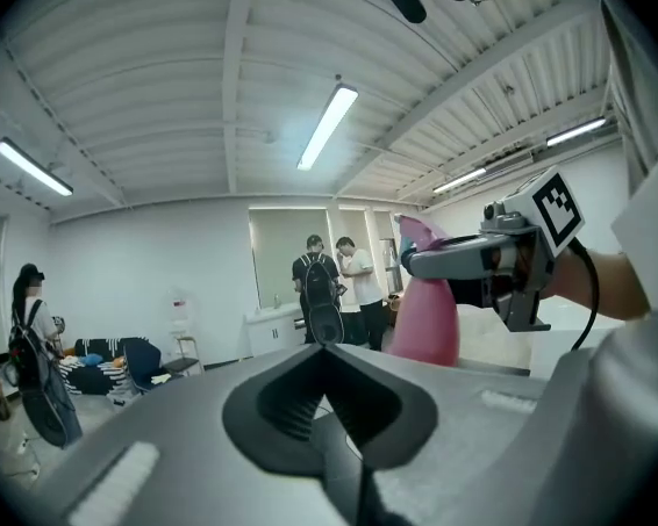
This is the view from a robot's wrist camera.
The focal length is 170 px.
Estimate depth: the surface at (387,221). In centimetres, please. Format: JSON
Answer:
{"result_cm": 422.7}
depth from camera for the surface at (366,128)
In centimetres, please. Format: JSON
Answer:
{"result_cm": 177.5}
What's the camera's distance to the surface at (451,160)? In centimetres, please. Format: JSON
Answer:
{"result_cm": 255.3}
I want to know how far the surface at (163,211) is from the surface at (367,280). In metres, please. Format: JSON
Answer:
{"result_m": 3.227}
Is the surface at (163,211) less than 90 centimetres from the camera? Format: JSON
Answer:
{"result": false}
